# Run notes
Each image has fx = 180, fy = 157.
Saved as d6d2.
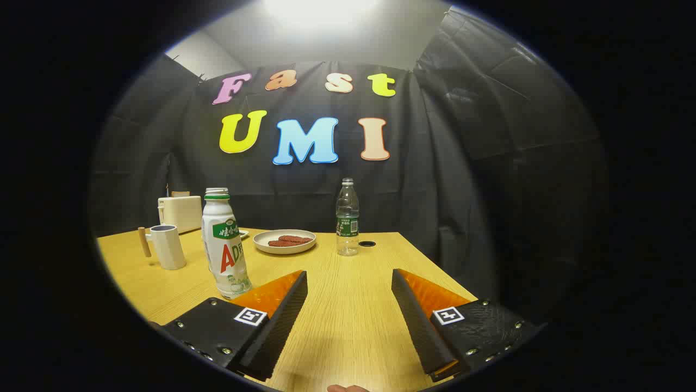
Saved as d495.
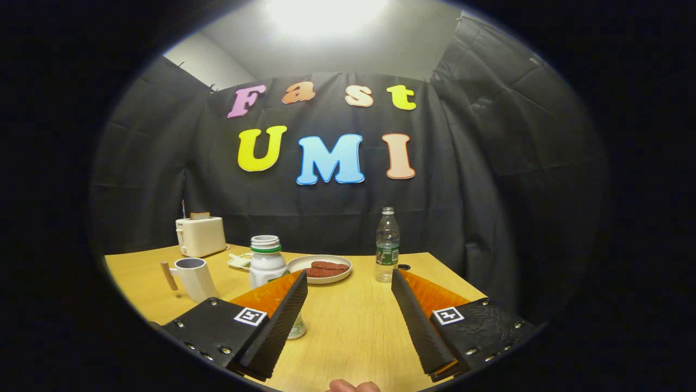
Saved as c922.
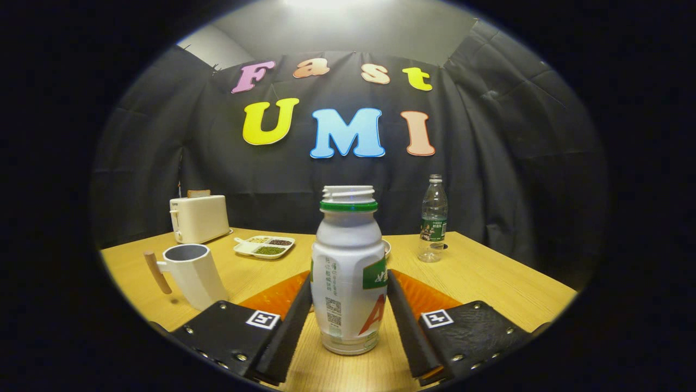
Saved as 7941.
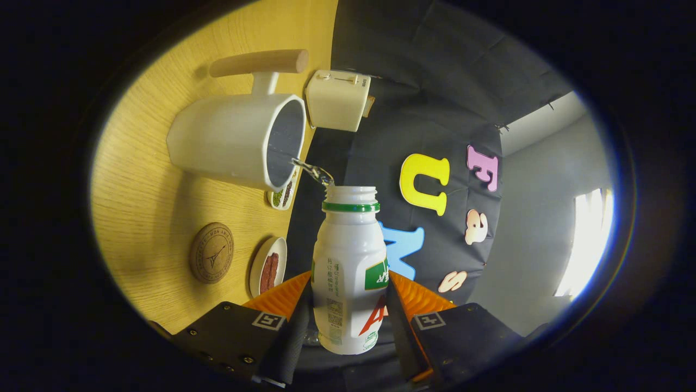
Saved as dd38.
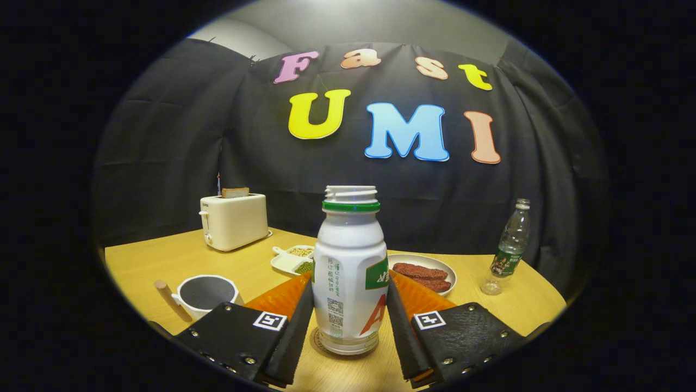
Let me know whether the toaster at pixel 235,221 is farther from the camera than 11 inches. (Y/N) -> Y
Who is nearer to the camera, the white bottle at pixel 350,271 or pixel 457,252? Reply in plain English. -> Should be the white bottle at pixel 350,271.
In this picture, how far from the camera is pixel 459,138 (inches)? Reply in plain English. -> Roughly 24.0 inches.
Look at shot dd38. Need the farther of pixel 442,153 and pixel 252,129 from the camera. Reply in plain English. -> Pixel 252,129 is the more distant one.
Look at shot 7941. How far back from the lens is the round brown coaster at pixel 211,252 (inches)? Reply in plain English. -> The round brown coaster at pixel 211,252 sits about 6.5 inches away.
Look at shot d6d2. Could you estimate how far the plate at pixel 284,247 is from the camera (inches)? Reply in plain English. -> Roughly 17.1 inches from the viewpoint.
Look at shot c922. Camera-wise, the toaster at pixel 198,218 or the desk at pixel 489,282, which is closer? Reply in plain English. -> It looks like the desk is nearer.
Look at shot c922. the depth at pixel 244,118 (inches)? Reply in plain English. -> About 30.0 inches.
